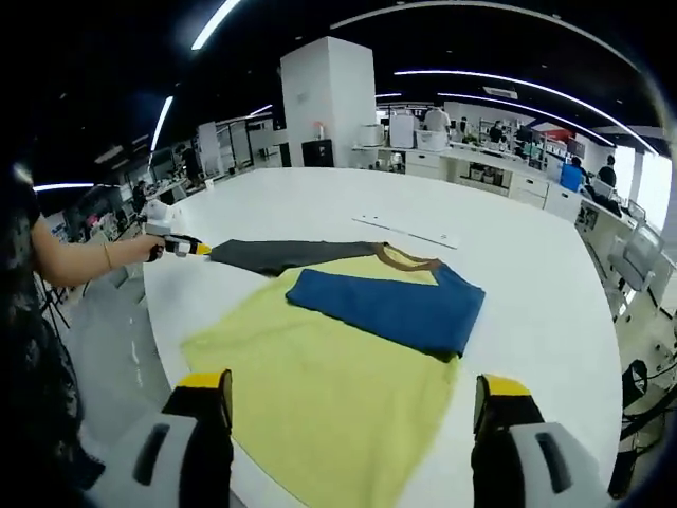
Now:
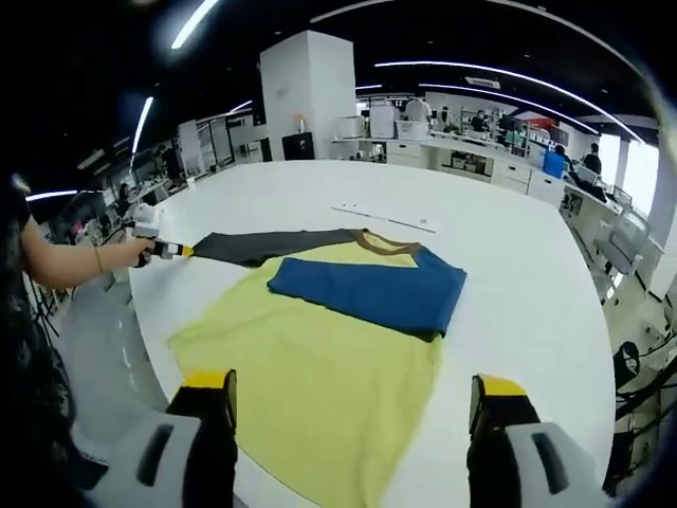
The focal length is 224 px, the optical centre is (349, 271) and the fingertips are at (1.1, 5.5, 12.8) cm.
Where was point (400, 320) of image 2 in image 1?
[418, 338]
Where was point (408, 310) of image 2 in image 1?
[427, 329]
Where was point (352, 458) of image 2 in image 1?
[362, 469]
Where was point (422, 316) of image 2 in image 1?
[440, 335]
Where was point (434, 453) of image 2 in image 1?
[447, 467]
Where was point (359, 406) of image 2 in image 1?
[373, 422]
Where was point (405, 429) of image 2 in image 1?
[419, 444]
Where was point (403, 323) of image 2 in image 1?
[421, 342]
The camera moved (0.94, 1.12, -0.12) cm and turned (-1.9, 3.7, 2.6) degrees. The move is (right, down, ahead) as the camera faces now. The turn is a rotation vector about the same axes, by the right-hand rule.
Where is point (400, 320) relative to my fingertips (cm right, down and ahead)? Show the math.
In image 1: (418, 338)
Lens distortion: small
Corrected for the turn = (418, 338) rotated by (1.9, -3.7, -2.6) degrees = (405, 326)
Parallax in y = 326 - 320 = 6 px, too small to triangulate
Depth by eye ≈ 29.0 cm
Right of the camera ≈ 6.8 cm
Down from the camera ≈ 6.5 cm
Offset = (right, down, depth) - fingertips = (6.8, 6.5, 29.0) - (1.1, 5.5, 12.8) = (5.7, 1.0, 16.2) cm
Between the fingers? no
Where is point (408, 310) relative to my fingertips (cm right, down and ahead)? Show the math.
In image 1: (427, 329)
Lens distortion: small
Corrected for the turn = (427, 329) rotated by (1.9, -3.7, -2.6) degrees = (413, 317)
Parallax in y = 317 - 310 = 7 px, too small to triangulate
Depth by eye ≈ 30.1 cm
Right of the camera ≈ 8.2 cm
Down from the camera ≈ 5.4 cm
Offset = (right, down, depth) - fingertips = (8.2, 5.4, 30.1) - (1.1, 5.5, 12.8) = (7.1, -0.1, 17.3) cm
Between the fingers? no
